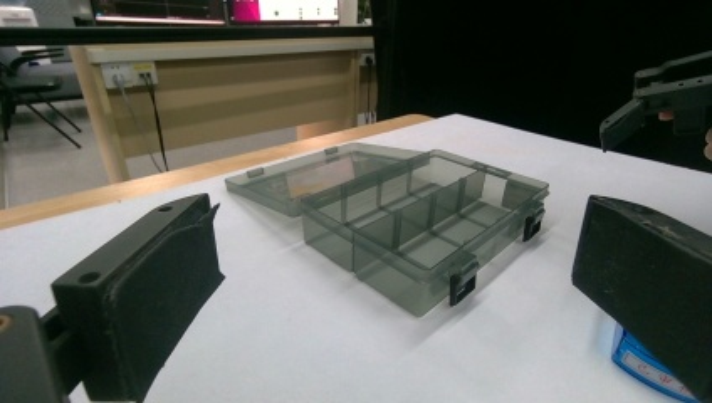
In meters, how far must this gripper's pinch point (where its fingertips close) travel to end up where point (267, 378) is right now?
0.148

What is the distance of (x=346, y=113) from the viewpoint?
1.939 m

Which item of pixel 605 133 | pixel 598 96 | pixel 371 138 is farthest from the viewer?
pixel 598 96

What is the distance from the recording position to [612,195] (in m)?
0.415

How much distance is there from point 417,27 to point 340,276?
1.324 meters

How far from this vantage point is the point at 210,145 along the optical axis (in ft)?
5.566

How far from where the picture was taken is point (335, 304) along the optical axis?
0.843ft

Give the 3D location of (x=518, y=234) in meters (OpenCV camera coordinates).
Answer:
(0.146, 0.029, 0.328)

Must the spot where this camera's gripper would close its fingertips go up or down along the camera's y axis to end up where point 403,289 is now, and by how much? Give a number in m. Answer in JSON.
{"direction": "down", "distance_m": 0.057}

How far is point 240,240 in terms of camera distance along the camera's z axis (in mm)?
325

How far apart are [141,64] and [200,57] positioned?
20.8 centimetres

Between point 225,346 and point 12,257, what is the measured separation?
0.728 ft

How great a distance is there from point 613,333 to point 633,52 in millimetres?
766

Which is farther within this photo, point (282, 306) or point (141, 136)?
point (141, 136)

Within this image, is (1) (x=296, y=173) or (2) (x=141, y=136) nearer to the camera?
(1) (x=296, y=173)

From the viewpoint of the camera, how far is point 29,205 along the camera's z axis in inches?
15.67

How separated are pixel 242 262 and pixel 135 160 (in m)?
1.439

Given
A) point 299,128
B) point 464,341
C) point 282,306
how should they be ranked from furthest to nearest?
1. point 299,128
2. point 282,306
3. point 464,341

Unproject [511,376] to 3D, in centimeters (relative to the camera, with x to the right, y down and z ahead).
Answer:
(8.9, 10.0, 20.7)

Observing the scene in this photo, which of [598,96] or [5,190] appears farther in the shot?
[5,190]

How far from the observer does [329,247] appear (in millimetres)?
296

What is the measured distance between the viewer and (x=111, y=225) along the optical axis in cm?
34.6

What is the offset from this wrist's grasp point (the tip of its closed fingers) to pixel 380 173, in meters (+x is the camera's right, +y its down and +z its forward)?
(0.015, -0.030, 0.261)

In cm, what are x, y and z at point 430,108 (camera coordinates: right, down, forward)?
(28.5, -35.8, 139.7)

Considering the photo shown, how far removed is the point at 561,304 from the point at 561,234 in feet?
0.345

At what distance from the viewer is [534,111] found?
982 mm

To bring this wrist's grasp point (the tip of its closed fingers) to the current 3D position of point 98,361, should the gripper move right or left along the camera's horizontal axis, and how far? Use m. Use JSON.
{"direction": "left", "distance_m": 0.053}
